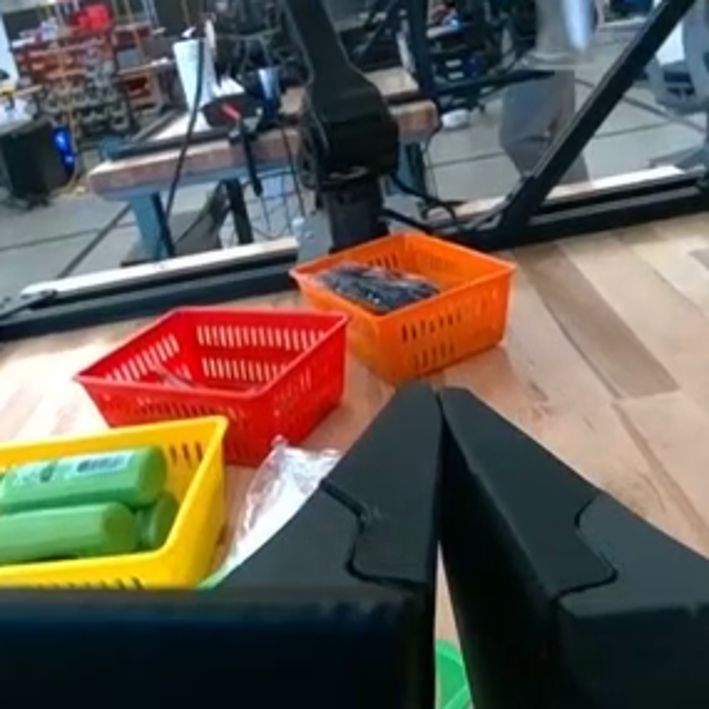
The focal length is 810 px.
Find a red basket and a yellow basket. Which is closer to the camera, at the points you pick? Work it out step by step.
Red basket: at (242, 364), depth ≈ 57.3 cm
Yellow basket: at (170, 565), depth ≈ 33.6 cm
Depths: 33.6 < 57.3
Closer to the camera: yellow basket
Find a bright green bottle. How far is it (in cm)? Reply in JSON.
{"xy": [75, 531], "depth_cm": 36.1}
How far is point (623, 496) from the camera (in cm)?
38.8
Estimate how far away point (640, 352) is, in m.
0.519
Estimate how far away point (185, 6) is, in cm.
442.6
